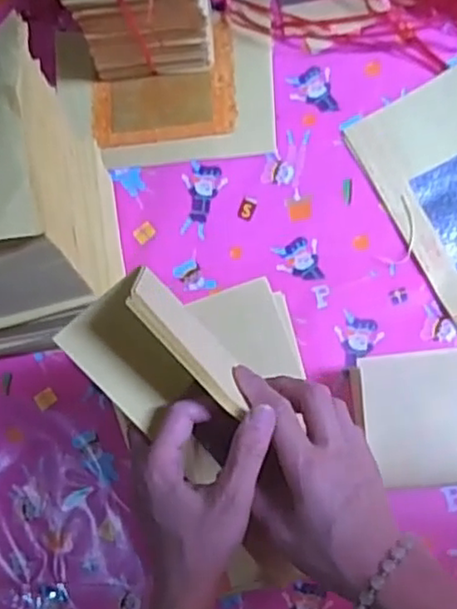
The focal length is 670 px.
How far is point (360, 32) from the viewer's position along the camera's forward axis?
28.92 inches

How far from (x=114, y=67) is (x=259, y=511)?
51.5 cm

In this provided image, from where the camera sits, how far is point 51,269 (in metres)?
0.519

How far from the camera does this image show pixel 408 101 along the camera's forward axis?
0.715m

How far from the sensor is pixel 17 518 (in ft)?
2.071

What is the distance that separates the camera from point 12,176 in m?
0.462

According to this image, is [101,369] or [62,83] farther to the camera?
[62,83]

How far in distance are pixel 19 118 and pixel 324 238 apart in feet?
1.063

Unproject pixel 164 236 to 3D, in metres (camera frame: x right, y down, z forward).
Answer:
(-0.067, -0.066, 0.709)

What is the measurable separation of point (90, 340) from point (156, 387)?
0.054 meters

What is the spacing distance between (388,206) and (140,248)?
0.826ft

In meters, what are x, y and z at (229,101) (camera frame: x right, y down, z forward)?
(0.000, -0.203, 0.737)

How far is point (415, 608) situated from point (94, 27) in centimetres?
58.4

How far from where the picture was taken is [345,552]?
1.209 ft

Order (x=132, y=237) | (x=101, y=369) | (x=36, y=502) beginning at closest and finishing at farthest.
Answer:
(x=101, y=369) → (x=36, y=502) → (x=132, y=237)

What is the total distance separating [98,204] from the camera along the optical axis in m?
0.624

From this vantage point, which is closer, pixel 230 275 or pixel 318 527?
pixel 318 527

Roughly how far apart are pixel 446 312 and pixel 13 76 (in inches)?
16.60

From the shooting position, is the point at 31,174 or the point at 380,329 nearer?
the point at 31,174

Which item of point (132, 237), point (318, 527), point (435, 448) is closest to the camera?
point (318, 527)

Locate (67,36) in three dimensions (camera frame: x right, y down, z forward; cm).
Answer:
(-17.1, -27.7, 76.2)

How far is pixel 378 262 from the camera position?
67.3 cm

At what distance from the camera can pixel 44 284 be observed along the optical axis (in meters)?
0.540
